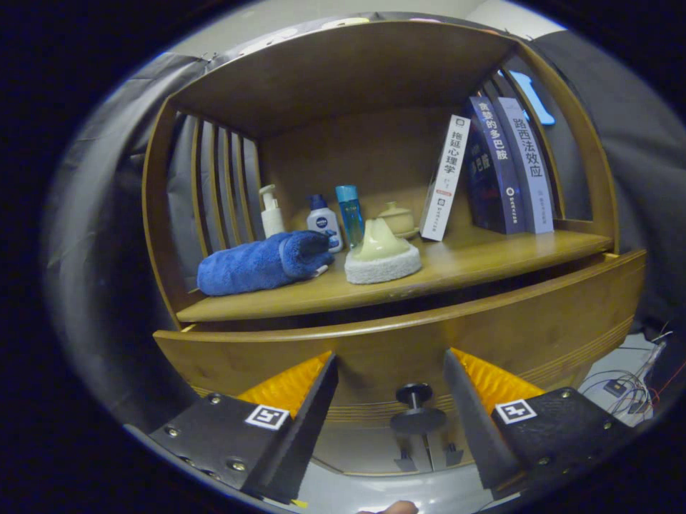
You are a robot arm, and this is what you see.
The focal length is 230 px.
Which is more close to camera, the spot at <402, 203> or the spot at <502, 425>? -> The spot at <502, 425>.
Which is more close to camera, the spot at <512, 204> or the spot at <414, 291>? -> The spot at <414, 291>.
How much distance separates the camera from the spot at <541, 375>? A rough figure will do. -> 4 inches.
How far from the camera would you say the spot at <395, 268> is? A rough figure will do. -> 8 inches.
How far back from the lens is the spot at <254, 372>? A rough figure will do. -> 6 inches.
